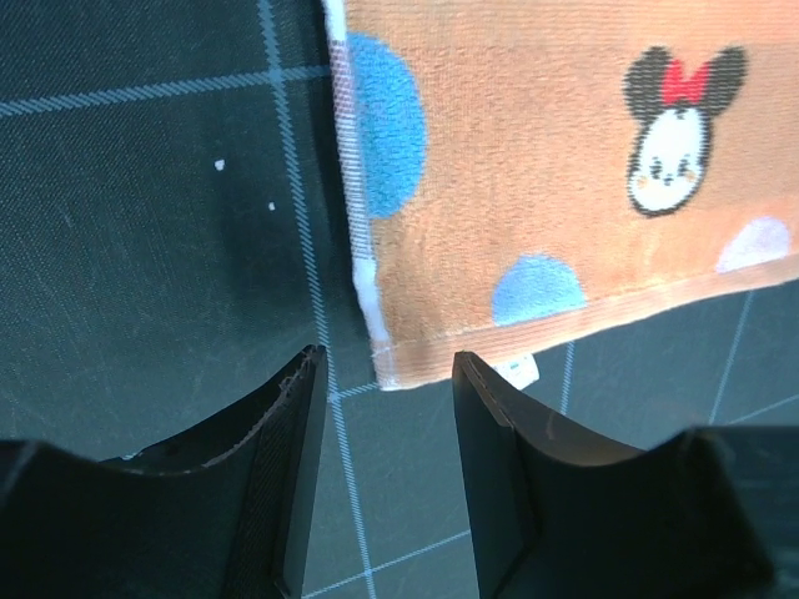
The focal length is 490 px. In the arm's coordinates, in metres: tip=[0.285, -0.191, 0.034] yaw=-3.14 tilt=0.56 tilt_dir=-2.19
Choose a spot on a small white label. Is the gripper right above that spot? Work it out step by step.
Small white label: pixel (519, 371)
Going straight down, the gripper lands at: (374, 339)
Gap right in the image ≈ 0.060 m
Gap up in the image ≈ -0.025 m
Image right, in the arm's axes = (cos(yaw), sin(yaw)) = (cos(-3.14), sin(-3.14)) = (-1.000, -0.002)
Image up, in the arm's axes = (-sin(yaw), cos(yaw)) = (0.002, -1.000)
Move = gap right · image right + gap up · image up = 0.060 · (-1.000, -0.002) + (-0.025) · (0.002, -1.000) = (-0.060, 0.025) m
Goal = tip + move = (0.285, -0.191) + (-0.060, 0.025) = (0.225, -0.166) m
Distance to move = √((-0.060)² + 0.025²) = 0.065 m
Lined up (within 0.02 m)? 0.065 ≥ 0.02, so no
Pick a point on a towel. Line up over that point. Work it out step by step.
Towel: pixel (572, 169)
Going straight down, the gripper lands at: (374, 339)
Gap right in the image ≈ 0.070 m
Gap up in the image ≈ 0.052 m
Image right, in the arm's axes = (cos(yaw), sin(yaw)) = (cos(-3.14), sin(-3.14)) = (-1.000, -0.002)
Image up, in the arm's axes = (-sin(yaw), cos(yaw)) = (0.002, -1.000)
Move = gap right · image right + gap up · image up = 0.070 · (-1.000, -0.002) + 0.052 · (0.002, -1.000) = (-0.070, -0.052) m
Goal = tip + move = (0.285, -0.191) + (-0.070, -0.052) = (0.215, -0.243) m
Distance to move = √((-0.070)² + (-0.052)²) = 0.087 m
Lined up to begin with (within 0.02 m)? 0.087 ≥ 0.02, so no
